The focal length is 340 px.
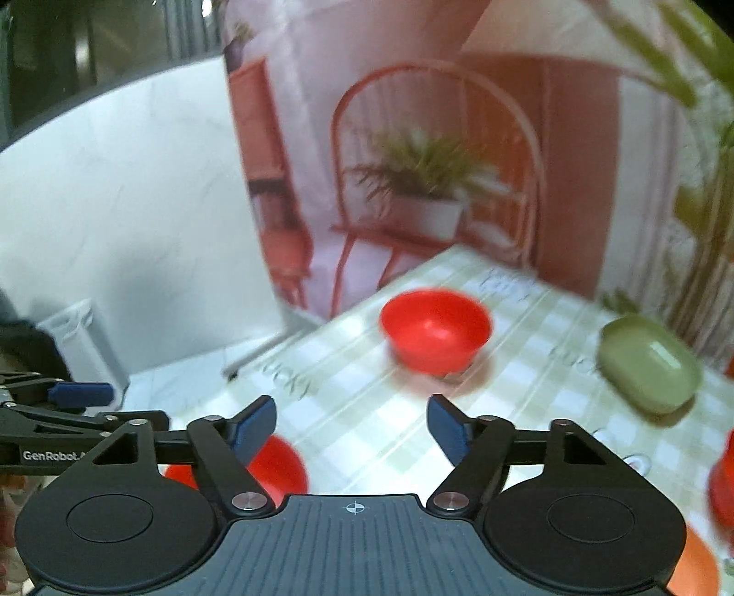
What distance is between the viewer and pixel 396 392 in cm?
33.9

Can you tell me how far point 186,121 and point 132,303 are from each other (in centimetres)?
63.8

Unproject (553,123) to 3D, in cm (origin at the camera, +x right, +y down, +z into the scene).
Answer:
(27.6, -26.9, 35.1)

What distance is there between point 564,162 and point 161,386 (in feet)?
4.323

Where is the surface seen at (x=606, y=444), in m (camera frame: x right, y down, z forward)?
(0.244, 0.119, 0.246)

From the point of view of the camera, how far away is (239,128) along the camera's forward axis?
2.425 ft

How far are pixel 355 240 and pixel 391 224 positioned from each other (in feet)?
0.397

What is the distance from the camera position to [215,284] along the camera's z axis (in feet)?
3.606

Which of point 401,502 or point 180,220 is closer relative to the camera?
point 401,502

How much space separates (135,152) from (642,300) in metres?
1.250

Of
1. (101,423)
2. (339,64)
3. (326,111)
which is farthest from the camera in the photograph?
(326,111)

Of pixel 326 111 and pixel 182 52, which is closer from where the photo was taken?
pixel 326 111

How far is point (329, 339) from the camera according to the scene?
417 mm

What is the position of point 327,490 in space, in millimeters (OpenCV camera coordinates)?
(-20, 142, 260)

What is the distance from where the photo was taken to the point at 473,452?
7.6 centimetres

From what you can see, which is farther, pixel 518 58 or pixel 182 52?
pixel 182 52

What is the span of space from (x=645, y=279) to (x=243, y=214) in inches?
40.84

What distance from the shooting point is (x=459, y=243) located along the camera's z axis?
60.9 centimetres

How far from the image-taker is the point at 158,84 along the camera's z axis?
695 millimetres

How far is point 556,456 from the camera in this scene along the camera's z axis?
67 mm

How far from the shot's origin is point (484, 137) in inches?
17.23

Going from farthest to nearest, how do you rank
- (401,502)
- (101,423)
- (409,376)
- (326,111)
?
(326,111), (409,376), (101,423), (401,502)

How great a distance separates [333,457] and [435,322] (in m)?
0.192
